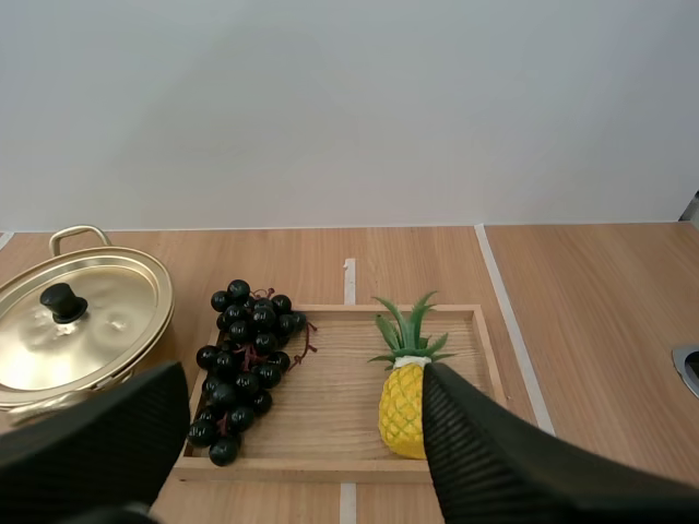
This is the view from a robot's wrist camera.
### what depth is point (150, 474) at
0.095 meters

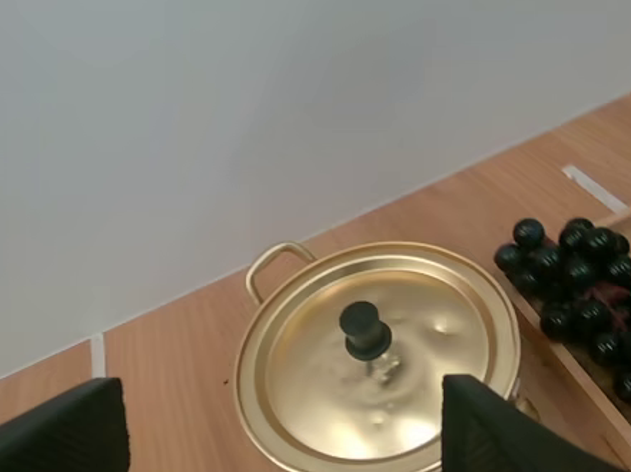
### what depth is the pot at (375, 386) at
0.288 meters

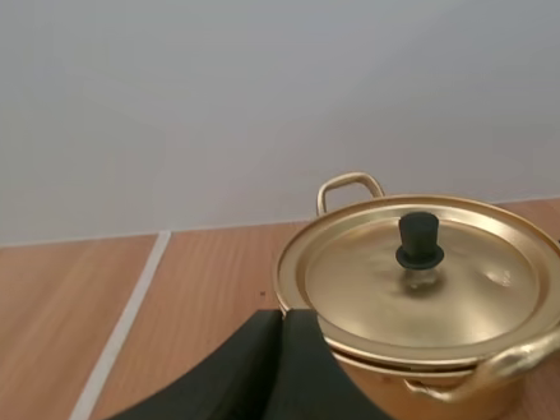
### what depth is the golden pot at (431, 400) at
0.224 meters

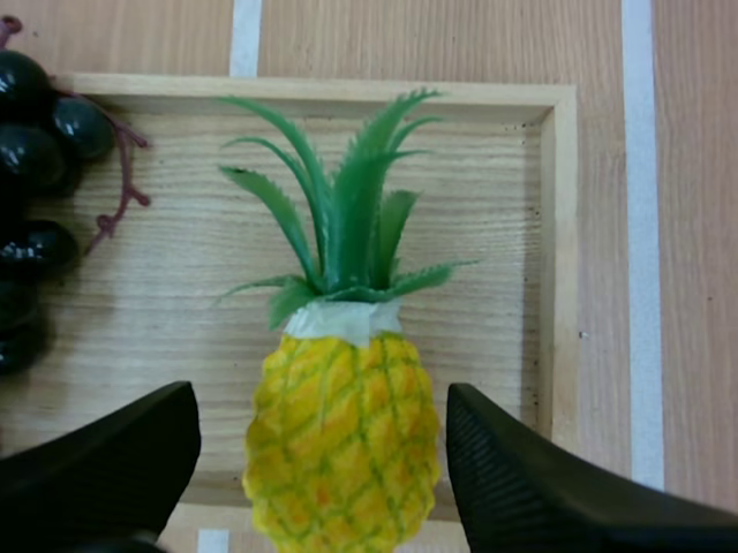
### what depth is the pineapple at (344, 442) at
0.109 meters

